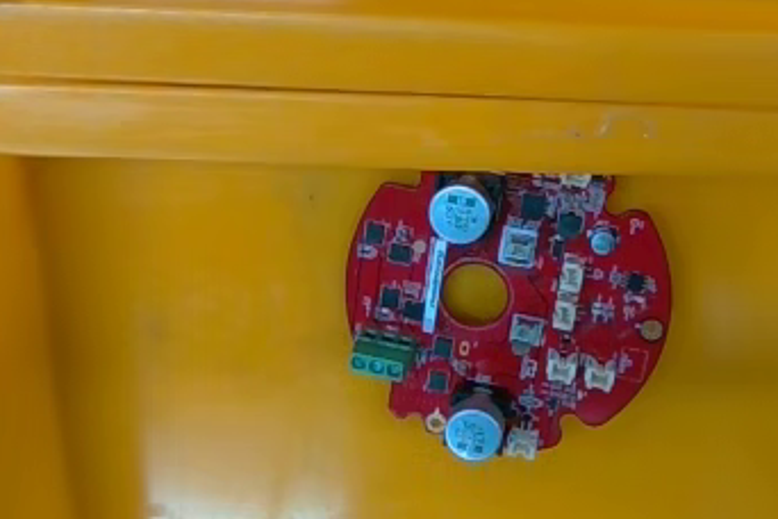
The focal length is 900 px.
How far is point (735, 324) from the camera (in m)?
0.26
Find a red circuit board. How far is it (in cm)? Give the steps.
Position in the image: (622, 310)
Endpoints: (349, 315), (669, 315)
Apparent size = 669 - 349 = 320 px
Real size ~ 8.9 cm
Distance = focal length * real size / apparent size = 900 * 8.9 / 320 = 25.0 cm
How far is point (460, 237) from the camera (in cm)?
23.3
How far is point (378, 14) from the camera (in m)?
0.17
